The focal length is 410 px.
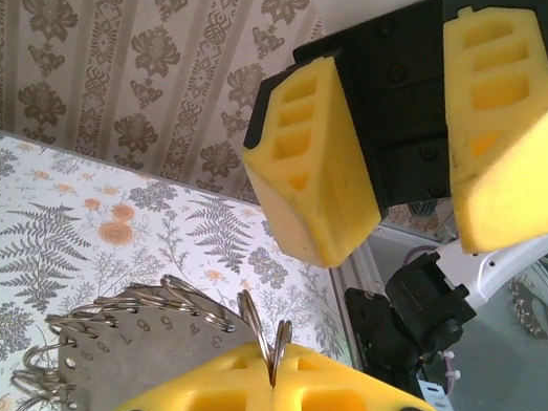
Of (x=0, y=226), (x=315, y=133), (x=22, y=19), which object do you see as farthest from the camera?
(x=22, y=19)

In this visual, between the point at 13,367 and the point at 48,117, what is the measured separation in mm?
417

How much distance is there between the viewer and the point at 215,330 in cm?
10.0

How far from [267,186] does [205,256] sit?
0.45m

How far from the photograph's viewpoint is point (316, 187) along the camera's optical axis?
9.2 cm

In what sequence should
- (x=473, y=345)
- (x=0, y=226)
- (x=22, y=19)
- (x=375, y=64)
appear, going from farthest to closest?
1. (x=473, y=345)
2. (x=22, y=19)
3. (x=0, y=226)
4. (x=375, y=64)

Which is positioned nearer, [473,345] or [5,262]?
[5,262]

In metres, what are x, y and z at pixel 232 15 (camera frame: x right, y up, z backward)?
(-0.057, 0.257, -0.555)

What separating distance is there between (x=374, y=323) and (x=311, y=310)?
0.273 ft

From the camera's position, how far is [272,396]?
0.220ft

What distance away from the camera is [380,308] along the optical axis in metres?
0.57

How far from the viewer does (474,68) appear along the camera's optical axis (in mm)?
91

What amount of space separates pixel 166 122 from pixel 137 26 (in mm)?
143

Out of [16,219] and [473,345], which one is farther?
[473,345]

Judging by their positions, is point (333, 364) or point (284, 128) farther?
point (284, 128)

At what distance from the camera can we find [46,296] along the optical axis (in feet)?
1.30

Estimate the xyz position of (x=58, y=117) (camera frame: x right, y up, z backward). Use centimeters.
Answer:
(-33.5, 13.6, -62.4)

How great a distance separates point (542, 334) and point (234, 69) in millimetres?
680

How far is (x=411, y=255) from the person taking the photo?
743 mm

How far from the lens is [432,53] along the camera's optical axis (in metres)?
0.13

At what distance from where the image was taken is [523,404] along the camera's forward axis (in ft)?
1.83

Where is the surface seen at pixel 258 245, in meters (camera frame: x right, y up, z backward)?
(-0.023, -0.059, -0.592)

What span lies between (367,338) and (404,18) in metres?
0.46
